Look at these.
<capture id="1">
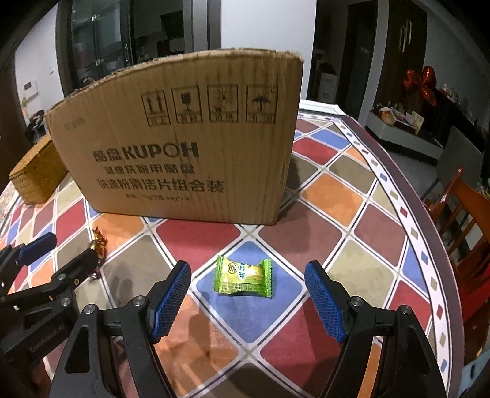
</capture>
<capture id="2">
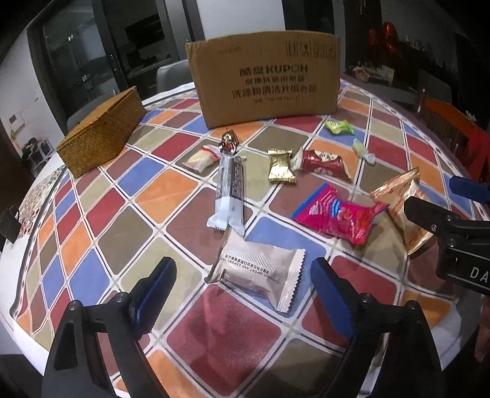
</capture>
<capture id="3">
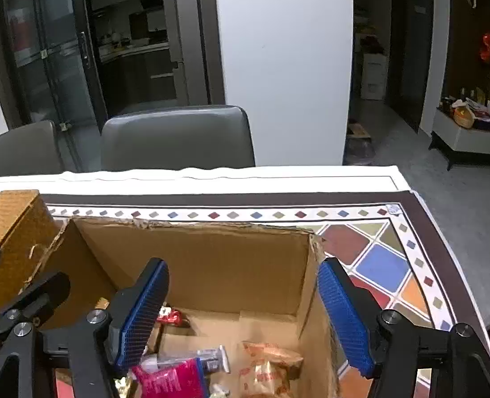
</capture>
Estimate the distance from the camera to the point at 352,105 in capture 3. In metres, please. 2.851 m.
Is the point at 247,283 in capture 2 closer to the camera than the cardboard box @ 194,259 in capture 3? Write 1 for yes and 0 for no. 1
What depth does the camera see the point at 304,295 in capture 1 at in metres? 0.141 m.
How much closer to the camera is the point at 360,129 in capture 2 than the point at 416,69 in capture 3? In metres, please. 1.886 m.
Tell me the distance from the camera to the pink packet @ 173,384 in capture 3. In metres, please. 0.207 m.
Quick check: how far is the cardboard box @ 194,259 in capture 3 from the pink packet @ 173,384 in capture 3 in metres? 0.125 m.
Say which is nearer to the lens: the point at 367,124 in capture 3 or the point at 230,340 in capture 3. The point at 230,340 in capture 3.
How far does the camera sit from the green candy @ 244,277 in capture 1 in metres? 0.140 m.
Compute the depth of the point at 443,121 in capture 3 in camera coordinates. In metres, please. 1.725 m.
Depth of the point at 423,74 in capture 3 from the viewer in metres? 2.029 m.
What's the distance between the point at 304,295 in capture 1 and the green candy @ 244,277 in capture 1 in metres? 0.053 m.
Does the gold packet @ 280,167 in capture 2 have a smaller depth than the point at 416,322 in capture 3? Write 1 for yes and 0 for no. 1
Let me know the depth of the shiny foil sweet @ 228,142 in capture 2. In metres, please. 0.232 m.
